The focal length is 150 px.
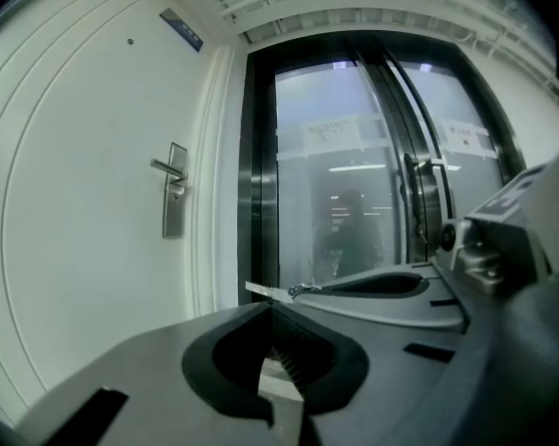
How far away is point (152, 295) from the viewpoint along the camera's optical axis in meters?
0.330

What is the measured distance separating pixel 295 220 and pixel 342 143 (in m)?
0.483

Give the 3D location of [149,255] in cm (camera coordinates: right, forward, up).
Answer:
(-37.3, 34.3, -9.1)

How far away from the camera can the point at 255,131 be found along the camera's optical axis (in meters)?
0.817

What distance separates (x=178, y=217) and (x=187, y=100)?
0.478 metres

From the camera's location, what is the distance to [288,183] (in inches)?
31.74

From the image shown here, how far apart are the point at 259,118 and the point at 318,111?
0.370 metres

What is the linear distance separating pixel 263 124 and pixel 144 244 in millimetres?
931

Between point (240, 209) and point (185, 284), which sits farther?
point (240, 209)

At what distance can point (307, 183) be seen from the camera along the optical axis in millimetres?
774

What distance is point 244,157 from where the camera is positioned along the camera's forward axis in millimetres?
771

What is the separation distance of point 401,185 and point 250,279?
0.850 metres

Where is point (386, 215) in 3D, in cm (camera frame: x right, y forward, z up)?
(50.8, 64.0, 3.6)

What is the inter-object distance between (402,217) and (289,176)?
0.606 metres

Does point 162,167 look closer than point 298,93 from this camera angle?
Yes

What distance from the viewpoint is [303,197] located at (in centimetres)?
77.6

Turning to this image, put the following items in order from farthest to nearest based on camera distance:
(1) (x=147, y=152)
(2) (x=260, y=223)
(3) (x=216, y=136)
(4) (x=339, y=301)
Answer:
1. (2) (x=260, y=223)
2. (3) (x=216, y=136)
3. (1) (x=147, y=152)
4. (4) (x=339, y=301)

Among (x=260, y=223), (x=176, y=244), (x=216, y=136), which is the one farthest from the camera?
(x=260, y=223)

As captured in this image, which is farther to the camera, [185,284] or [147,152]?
[185,284]

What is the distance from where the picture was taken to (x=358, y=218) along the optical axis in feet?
2.244

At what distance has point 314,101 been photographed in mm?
788

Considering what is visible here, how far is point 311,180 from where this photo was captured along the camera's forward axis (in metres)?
0.768

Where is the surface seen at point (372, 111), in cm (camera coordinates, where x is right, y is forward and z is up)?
(53.2, 67.7, 62.9)
